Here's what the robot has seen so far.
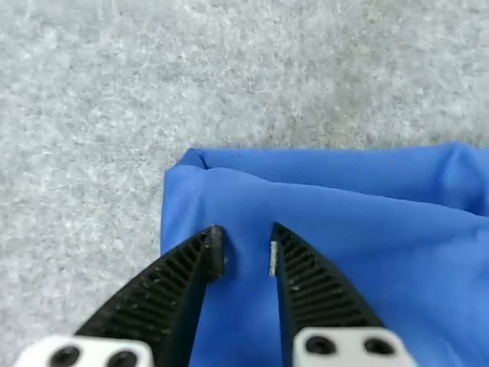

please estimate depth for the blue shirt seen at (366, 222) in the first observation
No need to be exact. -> 130 millimeters
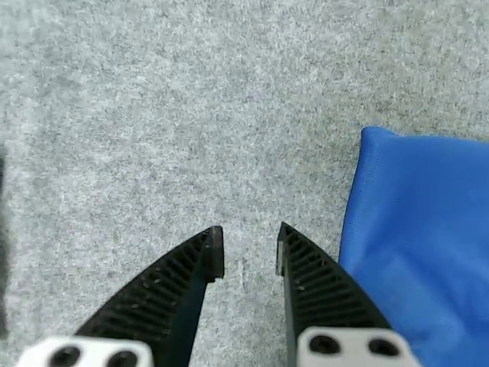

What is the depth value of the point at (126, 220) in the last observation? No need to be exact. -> 199 millimeters
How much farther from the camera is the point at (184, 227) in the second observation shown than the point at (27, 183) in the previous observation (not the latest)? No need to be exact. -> 73 millimeters
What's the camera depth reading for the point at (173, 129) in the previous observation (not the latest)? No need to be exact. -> 135 millimeters
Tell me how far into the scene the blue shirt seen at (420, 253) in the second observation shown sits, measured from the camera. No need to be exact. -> 199 millimeters
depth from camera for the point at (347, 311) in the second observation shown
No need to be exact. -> 86 millimeters
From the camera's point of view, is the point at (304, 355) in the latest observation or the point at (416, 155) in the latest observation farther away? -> the point at (416, 155) in the latest observation
